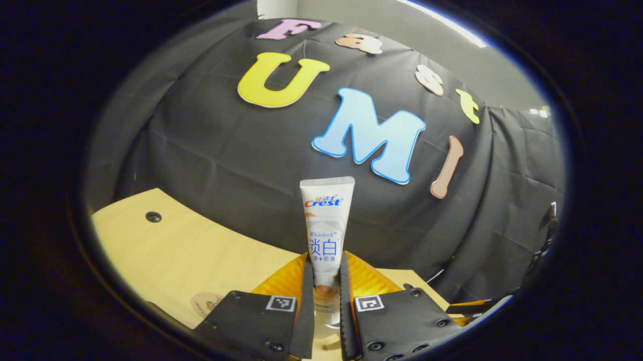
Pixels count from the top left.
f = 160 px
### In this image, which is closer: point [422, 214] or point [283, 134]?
point [283, 134]

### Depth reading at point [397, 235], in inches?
25.6 in

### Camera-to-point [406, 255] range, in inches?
26.6 in

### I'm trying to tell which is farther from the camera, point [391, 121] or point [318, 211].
point [391, 121]

